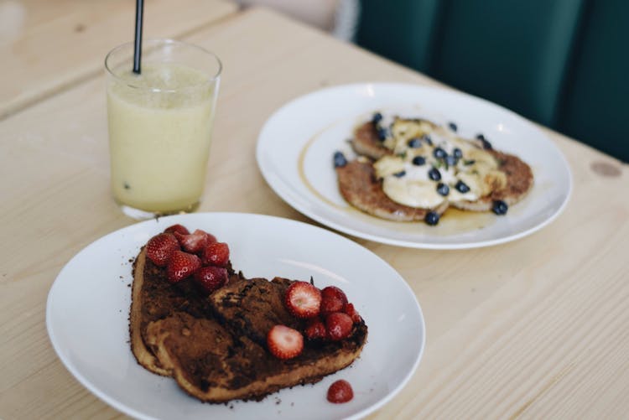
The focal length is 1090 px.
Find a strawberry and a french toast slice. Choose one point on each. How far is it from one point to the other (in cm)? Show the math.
Strawberry: pixel (303, 299), depth: about 68.9 cm
French toast slice: pixel (225, 335), depth: about 67.1 cm
Difference across the image: about 5.2 cm
Depth difference = 68.9 - 67.1 = 1.8 cm
Total distance = sqrt(difference across the image^2 + depth difference^2) = sqrt(5.2^2 + 1.8^2) = 5.5 cm
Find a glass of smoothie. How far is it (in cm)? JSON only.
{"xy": [160, 125], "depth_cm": 77.3}
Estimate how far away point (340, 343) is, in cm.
68.2
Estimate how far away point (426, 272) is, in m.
0.802
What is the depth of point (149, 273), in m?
0.709
